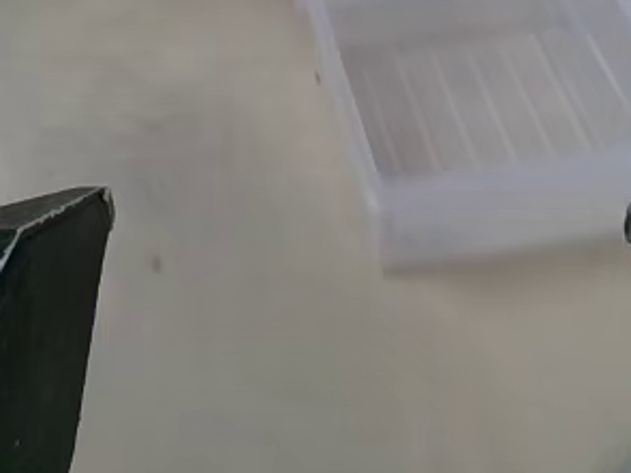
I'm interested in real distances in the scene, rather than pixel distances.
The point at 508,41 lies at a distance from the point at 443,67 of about 3 centimetres.
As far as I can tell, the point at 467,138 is 28 centimetres from the camera.
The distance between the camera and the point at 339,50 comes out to 30 centimetres.
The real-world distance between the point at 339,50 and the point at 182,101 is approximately 6 centimetres.
